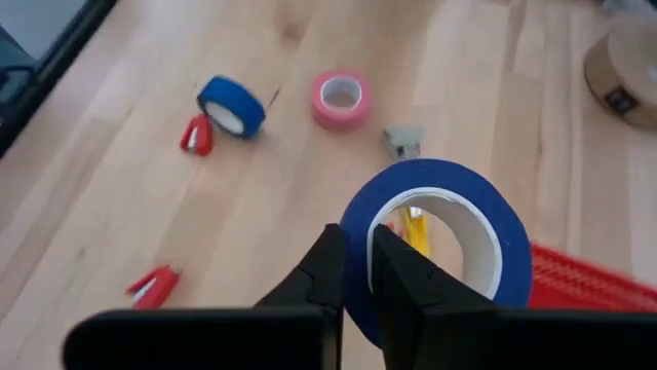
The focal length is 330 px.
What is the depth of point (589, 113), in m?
0.369
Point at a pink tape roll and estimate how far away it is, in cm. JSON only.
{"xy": [343, 117], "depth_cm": 32.7}
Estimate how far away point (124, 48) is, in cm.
37.7
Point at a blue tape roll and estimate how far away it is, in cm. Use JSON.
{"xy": [233, 109], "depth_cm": 28.8}
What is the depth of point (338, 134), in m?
0.347
